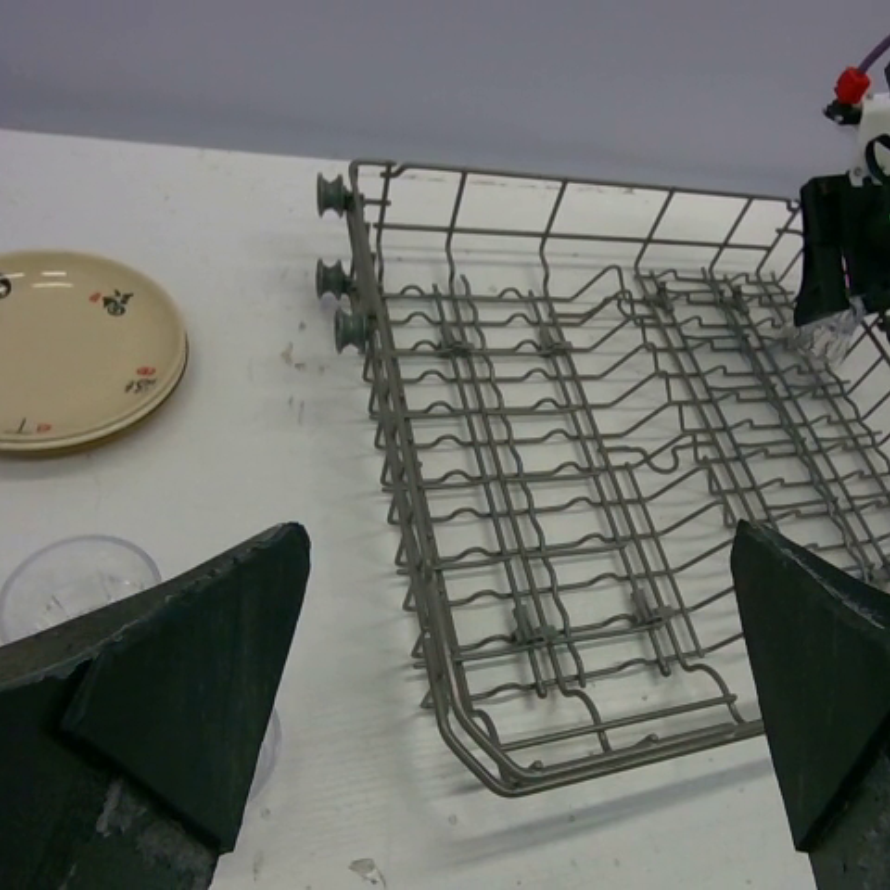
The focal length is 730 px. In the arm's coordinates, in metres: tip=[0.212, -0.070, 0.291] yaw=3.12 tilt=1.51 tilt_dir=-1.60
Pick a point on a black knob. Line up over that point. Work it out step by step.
Black knob: pixel (332, 282)
Where the gripper would land: (376, 834)
Error right in the picture ≈ -0.085 m
Error up in the picture ≈ 0.341 m
Picture right, in the arm's axes = (cos(yaw), sin(yaw)) = (cos(3.12), sin(3.12)) = (-1.000, 0.022)
Picture up, in the arm's axes = (-sin(yaw), cos(yaw)) = (-0.022, -1.000)
Move = error right × picture right + error up × picture up = -0.085 × (-1.000, 0.022) + 0.341 × (-0.022, -1.000) = (0.077, -0.343) m
Target = tip + move = (0.212, -0.070) + (0.077, -0.343) = (0.289, -0.413) m
Distance to move = √(0.077² + (-0.343)²) = 0.352 m
Lined up before moving (within 0.02 m)? 0.352 ≥ 0.02, so no
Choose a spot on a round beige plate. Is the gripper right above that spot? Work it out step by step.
Round beige plate: pixel (65, 342)
Where the gripper would land: (376, 834)
Error right in the picture ≈ -0.233 m
Error up in the picture ≈ 0.257 m
Picture right, in the arm's axes = (cos(yaw), sin(yaw)) = (cos(3.12), sin(3.12)) = (-1.000, 0.022)
Picture up, in the arm's axes = (-sin(yaw), cos(yaw)) = (-0.022, -1.000)
Move = error right × picture right + error up × picture up = -0.233 × (-1.000, 0.022) + 0.257 × (-0.022, -1.000) = (0.227, -0.262) m
Target = tip + move = (0.212, -0.070) + (0.227, -0.262) = (0.439, -0.332) m
Distance to move = √(0.227² + (-0.262)²) = 0.347 m
Lined up (within 0.02 m)? 0.347 ≥ 0.02, so no
